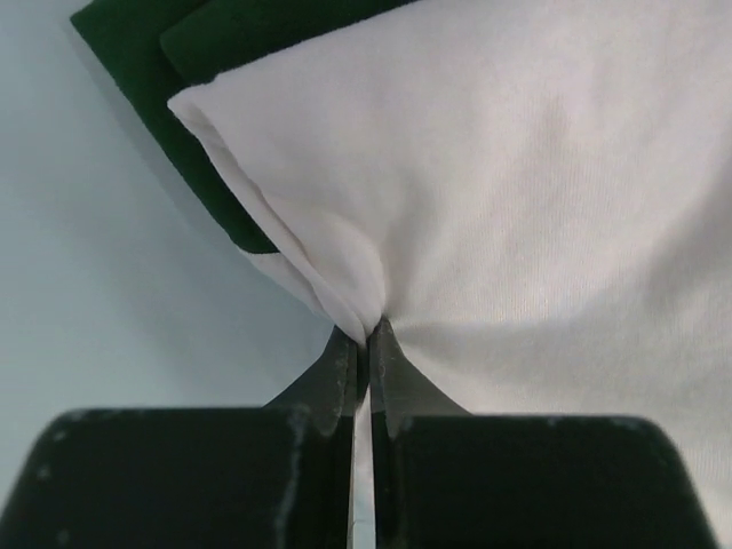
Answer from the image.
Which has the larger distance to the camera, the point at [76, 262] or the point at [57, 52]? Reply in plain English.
Seen from the camera, of the point at [76, 262] and the point at [57, 52] the further one is the point at [76, 262].
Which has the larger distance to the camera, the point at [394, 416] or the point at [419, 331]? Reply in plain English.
Seen from the camera, of the point at [394, 416] and the point at [419, 331] the further one is the point at [419, 331].
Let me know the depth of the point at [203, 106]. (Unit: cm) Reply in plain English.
In this image, the depth of the point at [203, 106] is roughly 12.6cm.
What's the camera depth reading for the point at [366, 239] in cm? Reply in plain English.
The estimated depth of the point at [366, 239] from the camera is 13.2cm.
